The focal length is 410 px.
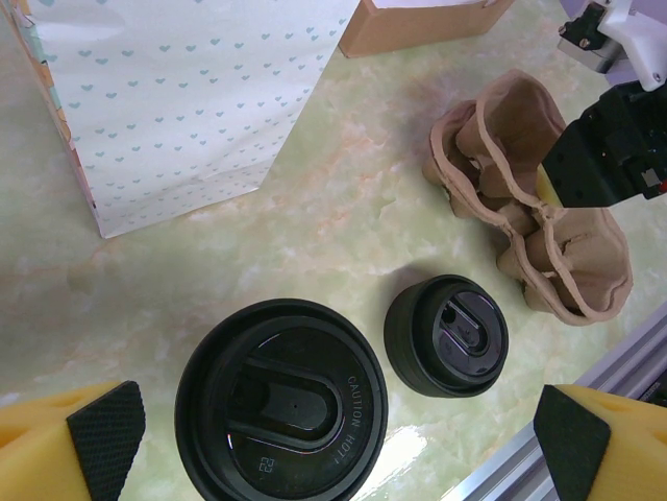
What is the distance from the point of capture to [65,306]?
24.2cm

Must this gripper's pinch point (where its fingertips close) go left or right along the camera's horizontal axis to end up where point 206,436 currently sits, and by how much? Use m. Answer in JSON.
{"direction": "left", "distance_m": 0.045}

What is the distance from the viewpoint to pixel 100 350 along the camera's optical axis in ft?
0.797

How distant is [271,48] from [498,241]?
0.983 feet

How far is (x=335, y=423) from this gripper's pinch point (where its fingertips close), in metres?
0.074

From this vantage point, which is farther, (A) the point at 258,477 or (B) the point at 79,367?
(B) the point at 79,367

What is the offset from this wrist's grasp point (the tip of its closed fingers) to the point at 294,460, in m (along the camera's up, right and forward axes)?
(-0.048, -0.016, 0.056)

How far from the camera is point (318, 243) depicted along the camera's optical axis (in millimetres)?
317

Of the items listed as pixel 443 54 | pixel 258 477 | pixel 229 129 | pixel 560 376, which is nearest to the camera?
pixel 258 477

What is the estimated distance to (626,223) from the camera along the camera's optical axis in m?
0.472

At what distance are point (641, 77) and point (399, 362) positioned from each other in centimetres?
23.1

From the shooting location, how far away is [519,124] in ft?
1.159

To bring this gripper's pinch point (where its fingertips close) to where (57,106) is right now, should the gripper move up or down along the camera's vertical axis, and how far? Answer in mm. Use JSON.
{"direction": "up", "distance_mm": 78}

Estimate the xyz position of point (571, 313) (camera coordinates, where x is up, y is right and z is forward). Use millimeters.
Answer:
(-51, 193, 329)

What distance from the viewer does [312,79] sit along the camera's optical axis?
19.7 cm

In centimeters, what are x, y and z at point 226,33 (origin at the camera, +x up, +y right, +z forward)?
(7.4, -3.7, 14.0)

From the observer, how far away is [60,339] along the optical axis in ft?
0.777

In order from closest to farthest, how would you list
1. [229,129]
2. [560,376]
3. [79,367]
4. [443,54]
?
1. [229,129]
2. [79,367]
3. [560,376]
4. [443,54]

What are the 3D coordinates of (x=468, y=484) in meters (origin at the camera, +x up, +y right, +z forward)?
(-0.176, 0.101, 0.304)

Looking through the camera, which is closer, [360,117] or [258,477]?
[258,477]

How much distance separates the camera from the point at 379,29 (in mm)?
362

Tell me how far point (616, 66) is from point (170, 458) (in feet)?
1.206

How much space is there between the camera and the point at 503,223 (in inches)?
13.02

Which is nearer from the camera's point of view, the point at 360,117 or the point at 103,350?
the point at 103,350

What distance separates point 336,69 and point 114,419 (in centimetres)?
35.8

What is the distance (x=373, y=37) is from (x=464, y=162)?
14.0cm

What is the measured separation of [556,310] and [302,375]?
254mm
